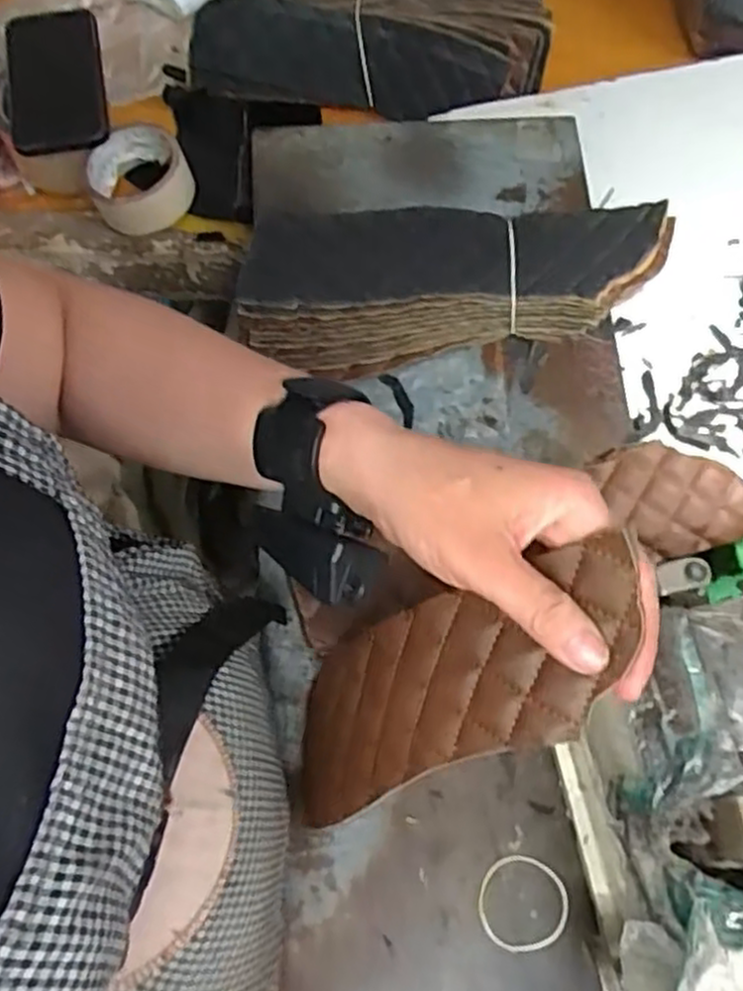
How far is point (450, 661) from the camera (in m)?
0.328
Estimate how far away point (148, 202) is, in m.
0.631
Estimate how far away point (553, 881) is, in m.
0.421
